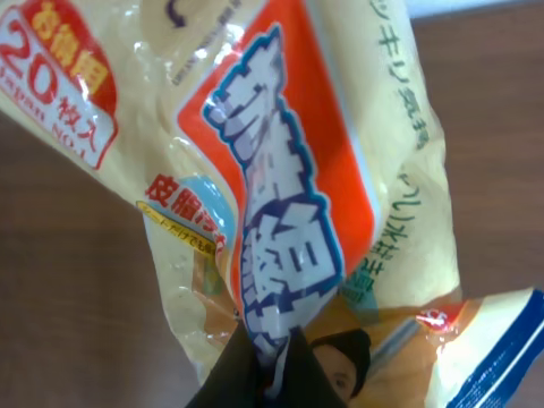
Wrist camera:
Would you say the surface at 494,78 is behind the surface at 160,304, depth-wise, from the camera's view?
no
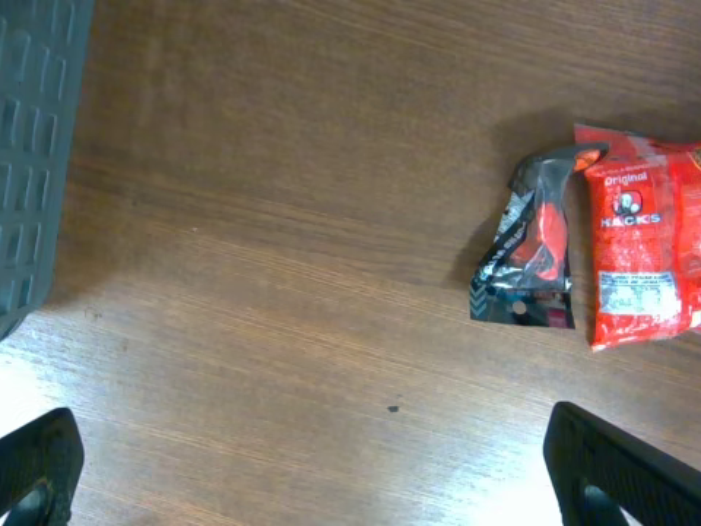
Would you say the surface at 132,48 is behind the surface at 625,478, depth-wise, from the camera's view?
yes
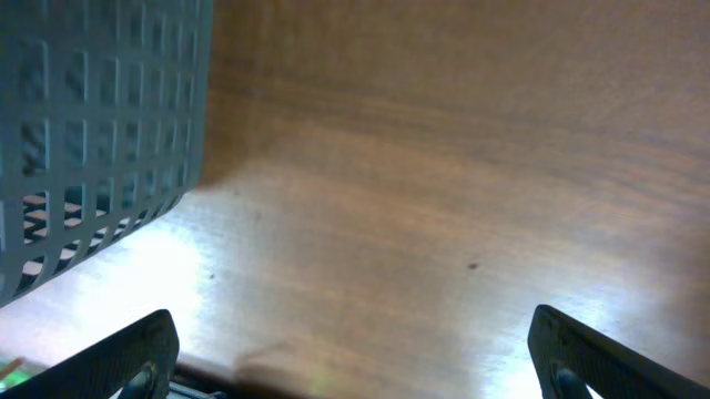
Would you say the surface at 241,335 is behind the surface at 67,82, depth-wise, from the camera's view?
yes
